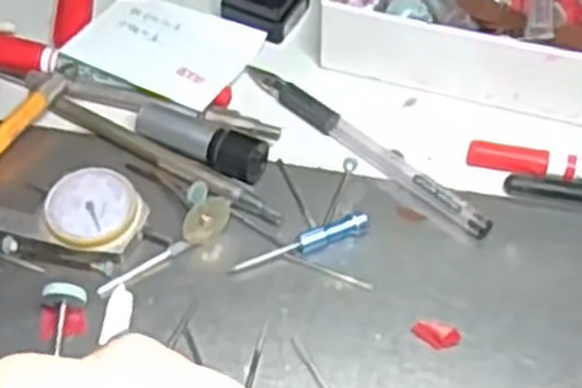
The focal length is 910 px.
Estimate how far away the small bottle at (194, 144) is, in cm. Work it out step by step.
Opposite edges: (136, 112), (265, 167)
True size across the line of sight ≈ 6.0 cm
Size in the image = √((265 − 136)² + (167 − 112)²) = 140 px
Depth = focal length × true size / size in the image = 910 × 6.0 / 140 = 39.0 cm
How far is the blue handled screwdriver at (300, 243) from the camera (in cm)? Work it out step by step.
Opposite edges: (229, 271), (368, 219)
True size across the line of sight ≈ 6.0 cm
Size in the image = √((368 − 229)² + (271 − 219)²) = 148 px
Depth = focal length × true size / size in the image = 910 × 6.0 / 148 = 36.9 cm
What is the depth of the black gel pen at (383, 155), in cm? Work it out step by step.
Opposite edges: (248, 66), (489, 233)
True size across the line of sight ≈ 12.7 cm
Size in the image = √((489 − 248)² + (233 − 66)²) = 293 px
Depth = focal length × true size / size in the image = 910 × 12.7 / 293 = 39.4 cm
